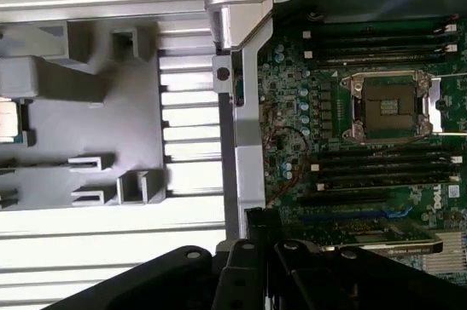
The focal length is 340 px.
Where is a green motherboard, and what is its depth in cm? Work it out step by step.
Position in the image: (381, 117)
Edges: (380, 22), (380, 245)
Apparent size = 245 - 22 = 223 px
Real size: about 22.4 cm
Distance from the camera = focal length * real size / apparent size = 340 * 22.4 / 223 = 34.2 cm
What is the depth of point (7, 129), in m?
0.355
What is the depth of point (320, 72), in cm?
35.5
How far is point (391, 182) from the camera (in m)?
0.351
